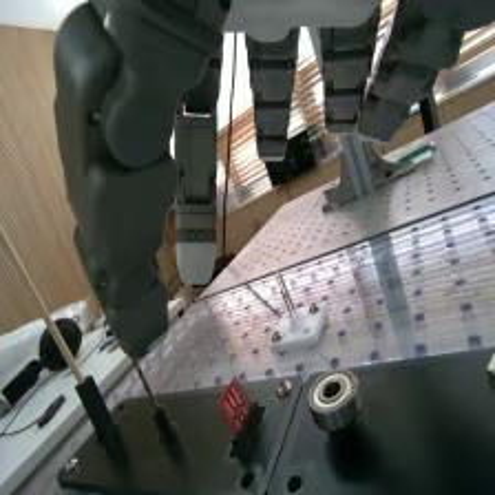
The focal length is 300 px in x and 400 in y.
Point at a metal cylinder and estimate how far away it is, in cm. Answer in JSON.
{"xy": [334, 398], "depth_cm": 13.6}
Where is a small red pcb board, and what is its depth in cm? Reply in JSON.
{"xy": [235, 405], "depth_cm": 17.2}
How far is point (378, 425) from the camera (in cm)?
13.6
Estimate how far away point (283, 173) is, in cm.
268.2
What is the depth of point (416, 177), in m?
0.431
